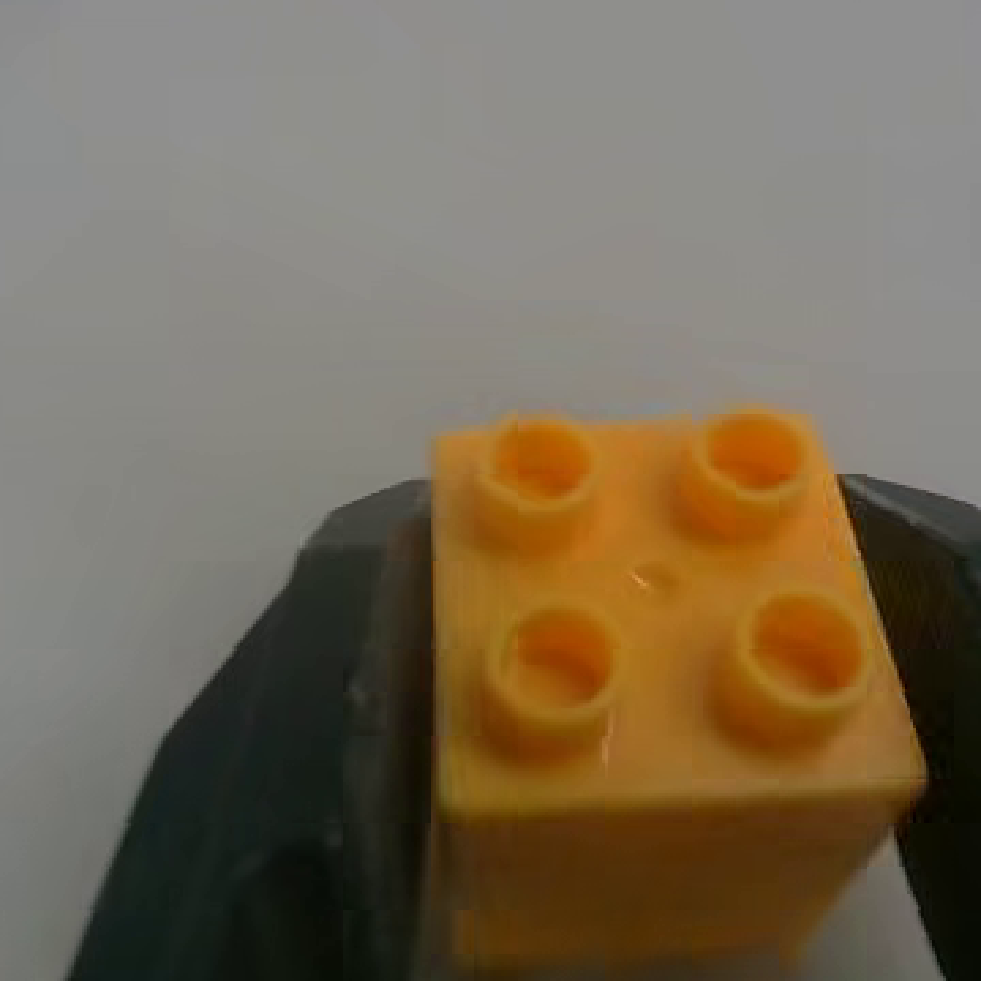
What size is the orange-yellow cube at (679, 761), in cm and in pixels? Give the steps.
True size ~ 4.3 cm
Opposite edges: (667, 420), (687, 951)
Size in the image = sqrt((687 - 667)**2 + (951 - 420)**2) = 531 px
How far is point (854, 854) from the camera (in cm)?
7.7
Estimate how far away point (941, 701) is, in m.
0.08
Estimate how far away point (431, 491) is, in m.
0.09
